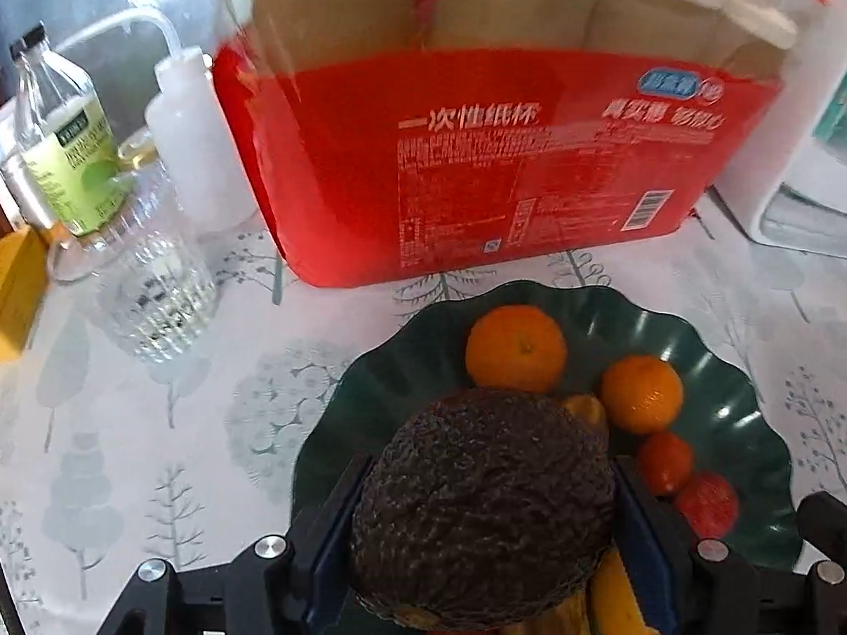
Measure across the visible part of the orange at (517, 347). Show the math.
True span ≈ 4.4 cm
Endpoints: (467, 342), (566, 352)
Span in the image = √((566 - 467)² + (352 - 342)²) = 100 px
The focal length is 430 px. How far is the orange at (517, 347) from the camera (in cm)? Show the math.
Depth = focal length · true span / span in the image = 430 · 4.4 / 100 = 18.9 cm
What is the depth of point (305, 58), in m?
0.103
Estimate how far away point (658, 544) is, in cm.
7.7
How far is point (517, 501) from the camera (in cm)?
7.9
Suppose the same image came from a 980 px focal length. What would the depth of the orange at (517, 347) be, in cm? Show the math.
Depth = focal length · true span / span in the image = 980 · 4.4 / 100 = 43.1 cm
